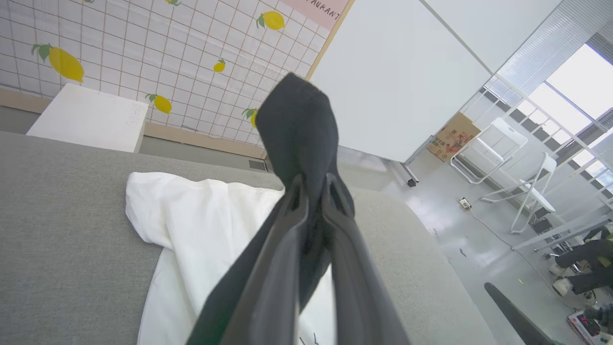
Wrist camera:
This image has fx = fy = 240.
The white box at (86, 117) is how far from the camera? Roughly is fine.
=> Maybe 0.62 m.
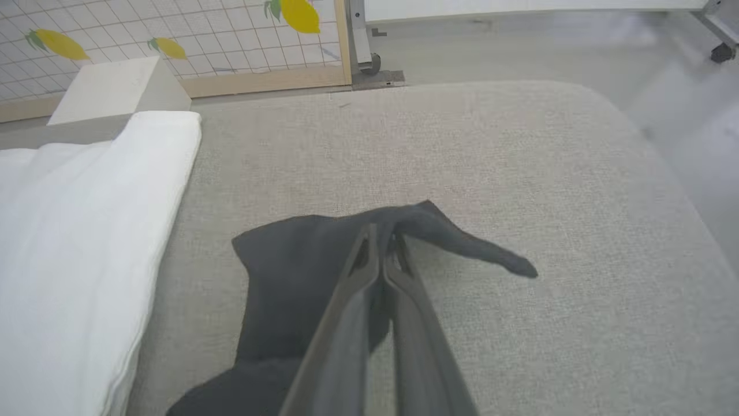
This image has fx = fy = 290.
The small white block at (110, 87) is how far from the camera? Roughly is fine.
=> Maybe 0.66 m.
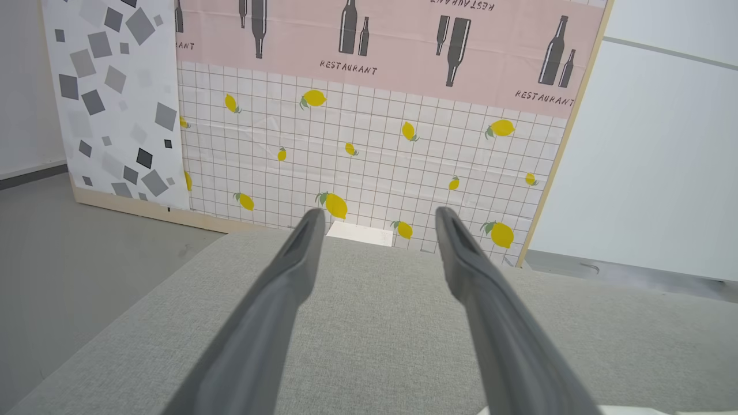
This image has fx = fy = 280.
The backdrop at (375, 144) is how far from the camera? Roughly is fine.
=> Maybe 0.92 m.
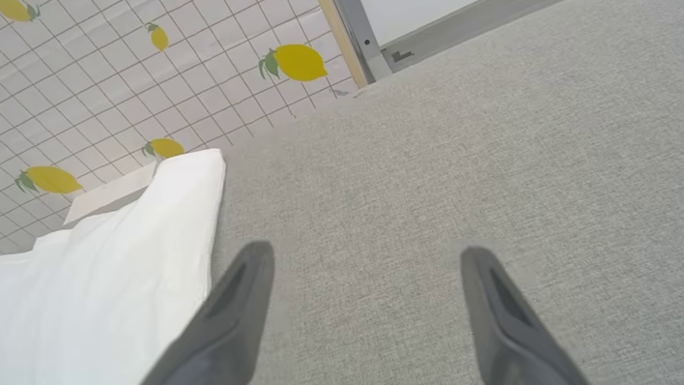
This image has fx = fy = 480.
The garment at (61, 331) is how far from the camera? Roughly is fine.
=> Maybe 0.36 m.
